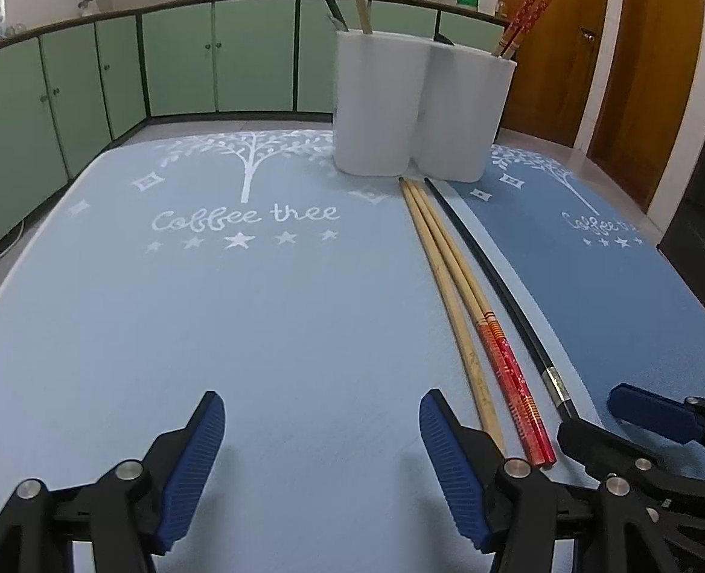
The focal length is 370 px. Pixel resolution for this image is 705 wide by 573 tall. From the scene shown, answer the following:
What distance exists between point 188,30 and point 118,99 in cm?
55.0

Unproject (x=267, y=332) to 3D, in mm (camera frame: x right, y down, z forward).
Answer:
(-41, 22, 173)

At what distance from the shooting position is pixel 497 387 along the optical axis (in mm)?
163

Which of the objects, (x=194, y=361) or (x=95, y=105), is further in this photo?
(x=95, y=105)

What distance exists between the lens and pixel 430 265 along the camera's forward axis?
22.4cm

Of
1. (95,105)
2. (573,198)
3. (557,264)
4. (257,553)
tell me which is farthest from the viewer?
(95,105)

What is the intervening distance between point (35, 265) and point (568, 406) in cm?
33.6

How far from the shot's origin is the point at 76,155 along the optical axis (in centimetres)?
124.3

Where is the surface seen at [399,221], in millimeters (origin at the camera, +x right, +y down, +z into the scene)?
(33, -46, 258)

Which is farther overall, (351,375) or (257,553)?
(351,375)

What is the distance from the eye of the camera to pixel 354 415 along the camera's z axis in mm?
146

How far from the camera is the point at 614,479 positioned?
0.07m

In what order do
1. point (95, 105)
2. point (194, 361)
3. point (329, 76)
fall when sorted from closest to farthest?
point (194, 361) → point (95, 105) → point (329, 76)

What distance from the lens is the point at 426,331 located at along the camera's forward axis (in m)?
0.18

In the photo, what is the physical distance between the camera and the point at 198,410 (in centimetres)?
9.8

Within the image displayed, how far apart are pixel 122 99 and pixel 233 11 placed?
0.77m

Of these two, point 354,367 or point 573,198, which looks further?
point 573,198

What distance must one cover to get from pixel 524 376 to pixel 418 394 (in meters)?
0.06

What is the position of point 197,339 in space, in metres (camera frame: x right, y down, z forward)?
(-0.073, 0.025, 0.164)

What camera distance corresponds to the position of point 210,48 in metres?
1.64

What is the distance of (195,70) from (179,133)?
1.297 feet

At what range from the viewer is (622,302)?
22.3cm

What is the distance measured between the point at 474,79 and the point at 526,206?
12.3cm
